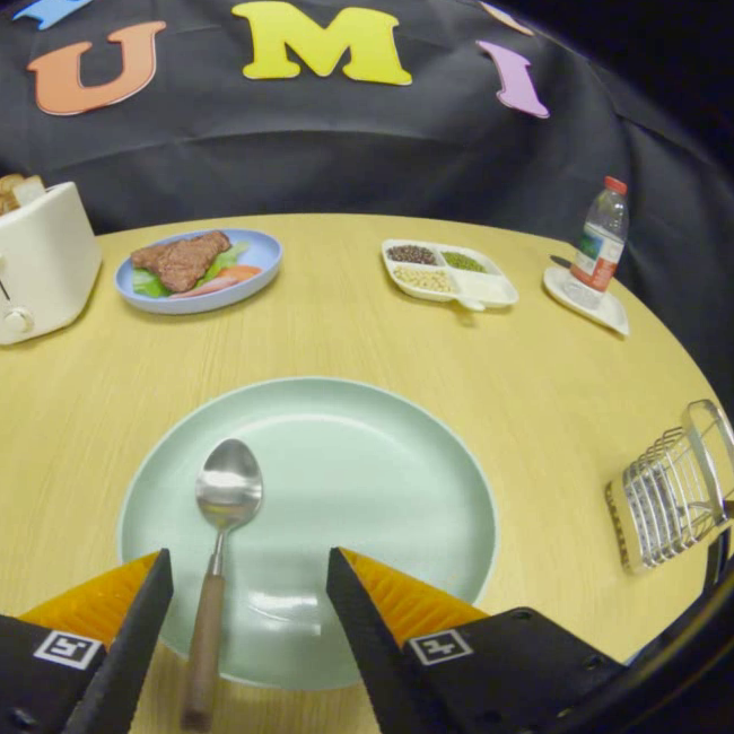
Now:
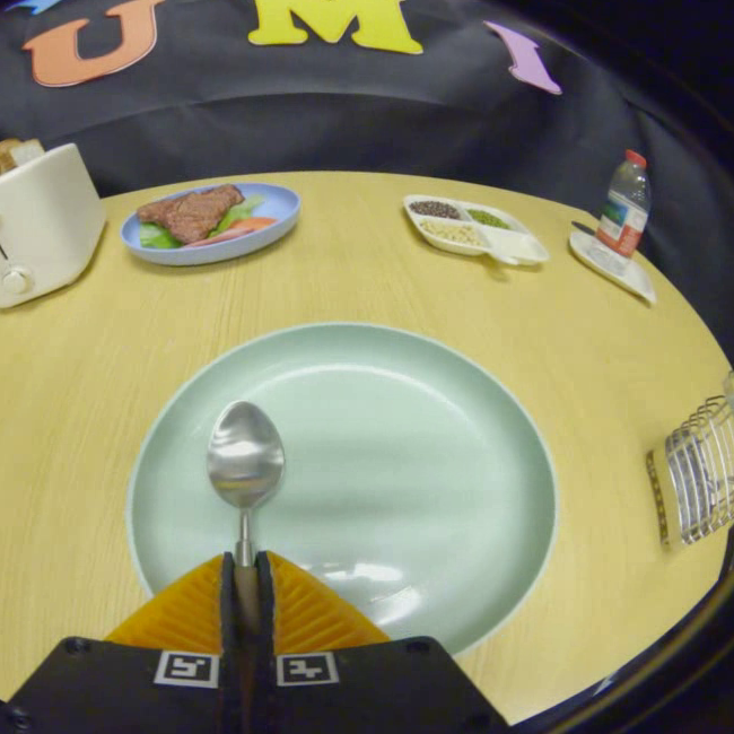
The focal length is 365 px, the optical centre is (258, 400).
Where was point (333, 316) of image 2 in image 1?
[306, 366]
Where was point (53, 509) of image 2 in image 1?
[53, 535]
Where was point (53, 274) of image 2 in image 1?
[52, 317]
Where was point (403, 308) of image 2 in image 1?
[372, 358]
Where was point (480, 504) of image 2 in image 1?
[431, 535]
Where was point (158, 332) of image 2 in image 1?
[148, 378]
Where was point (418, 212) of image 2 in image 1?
[394, 258]
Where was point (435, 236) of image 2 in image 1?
[407, 284]
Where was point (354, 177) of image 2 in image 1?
[337, 221]
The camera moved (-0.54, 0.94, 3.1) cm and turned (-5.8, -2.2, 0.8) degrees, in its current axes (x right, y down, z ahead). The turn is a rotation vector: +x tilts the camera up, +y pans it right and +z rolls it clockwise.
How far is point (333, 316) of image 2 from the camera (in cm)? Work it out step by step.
In image 1: (306, 366)
Lens distortion: too large to triangulate
Depth ≈ 26.8 cm
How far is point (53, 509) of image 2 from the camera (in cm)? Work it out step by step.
In image 1: (53, 535)
Lens distortion: too large to triangulate
Depth ≈ 18.4 cm
